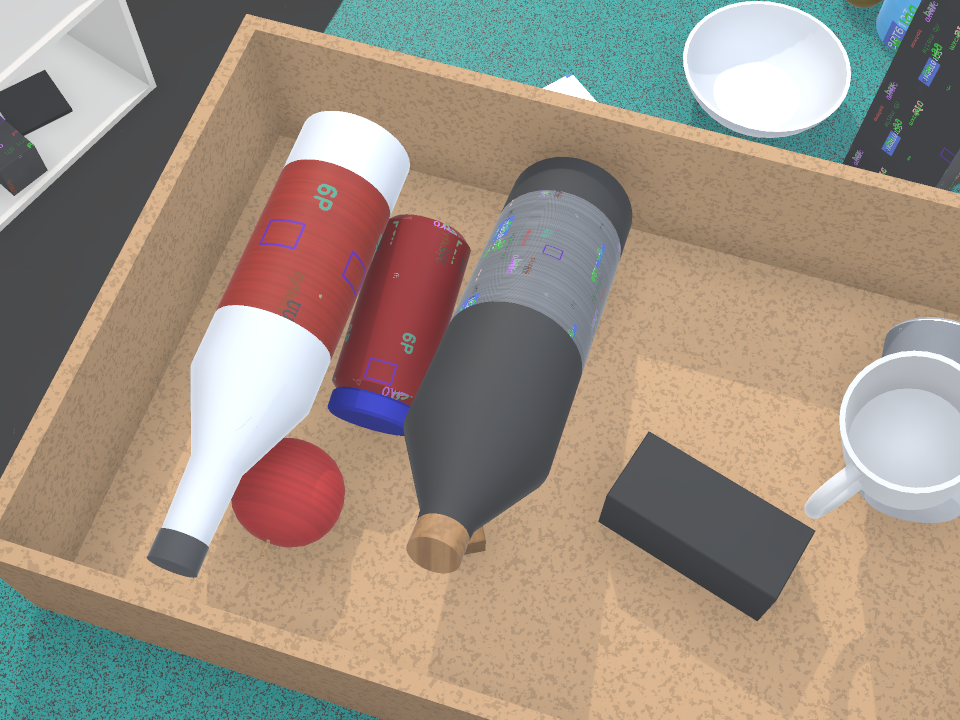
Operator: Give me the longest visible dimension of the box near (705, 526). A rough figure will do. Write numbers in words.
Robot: Twelve centimetres.
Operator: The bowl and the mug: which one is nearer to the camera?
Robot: The mug.
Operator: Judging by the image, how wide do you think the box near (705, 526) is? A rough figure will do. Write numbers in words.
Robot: Seven centimetres.
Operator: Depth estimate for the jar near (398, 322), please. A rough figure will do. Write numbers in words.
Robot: Seventy-five centimetres.
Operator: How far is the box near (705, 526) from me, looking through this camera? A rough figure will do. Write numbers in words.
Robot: Seventy-one centimetres.
